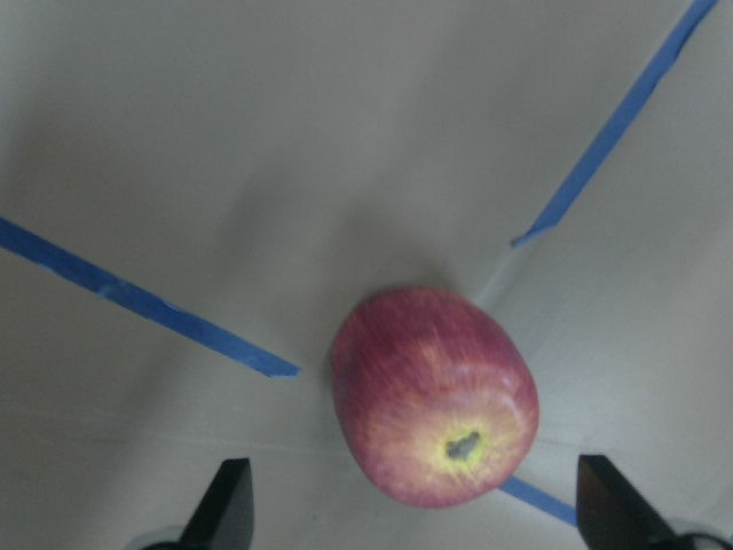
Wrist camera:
| alignment offset from the gripper's centerline to the apple at (x=436, y=401) (mm; count right and down as positive) | [11, -11] |
| forward end effector travel left to the apple at (x=436, y=401) (mm) | 27 |
